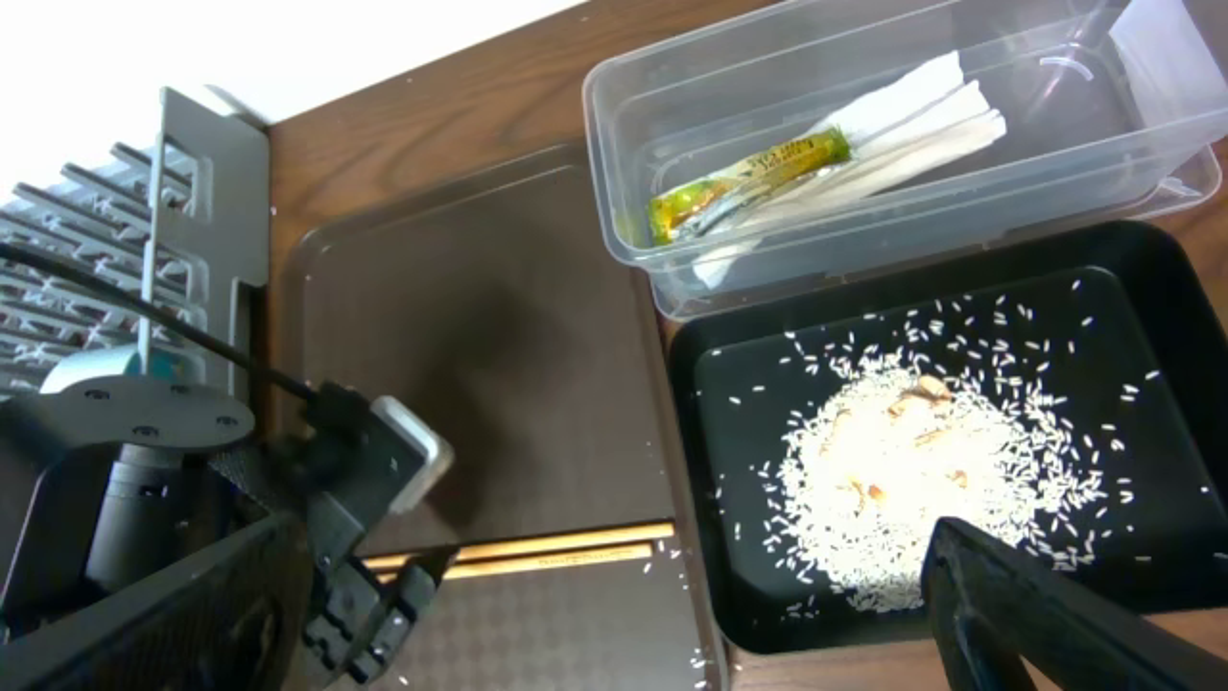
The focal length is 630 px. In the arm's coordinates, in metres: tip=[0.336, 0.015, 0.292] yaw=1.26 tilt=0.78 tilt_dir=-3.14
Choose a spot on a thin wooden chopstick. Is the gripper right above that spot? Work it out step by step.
Thin wooden chopstick: at (616, 536)
Going straight down, the gripper lands at: (757, 546)
Gap right in the image: about -0.085 m
Gap up in the image: about 0.005 m
Image right, in the arm's axes = (cos(yaw), sin(yaw)) = (cos(1.26), sin(1.26)) = (0.306, 0.952)
Image up, in the arm's axes = (-sin(yaw), cos(yaw)) = (-0.952, 0.306)
Move = gap right * image right + gap up * image up = -0.085 * (0.306, 0.952) + 0.005 * (-0.952, 0.306) = (-0.031, -0.079) m
Target = tip + move = (0.336, 0.015) + (-0.031, -0.079) = (0.305, -0.064) m
Length of the move = sqrt((-0.031)^2 + (-0.079)^2) = 0.085 m
Lined up (within 0.02 m)? 0.085 >= 0.02, so no
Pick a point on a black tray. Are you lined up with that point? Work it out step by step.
Black tray: at (1154, 333)
Going straight down, the gripper lands at: (757, 546)
Gap right in the image: about 0.219 m
Gap up in the image: about 0.112 m
Image right, in the arm's axes = (cos(yaw), sin(yaw)) = (cos(1.26), sin(1.26)) = (0.306, 0.952)
Image up, in the arm's axes = (-sin(yaw), cos(yaw)) = (-0.952, 0.306)
Move = gap right * image right + gap up * image up = 0.219 * (0.306, 0.952) + 0.112 * (-0.952, 0.306) = (-0.040, 0.243) m
Target = tip + move = (0.336, 0.015) + (-0.040, 0.243) = (0.296, 0.258) m
Length of the move = sqrt((-0.040)^2 + 0.243^2) = 0.246 m
Lined up (within 0.02 m)? 0.246 >= 0.02, so no
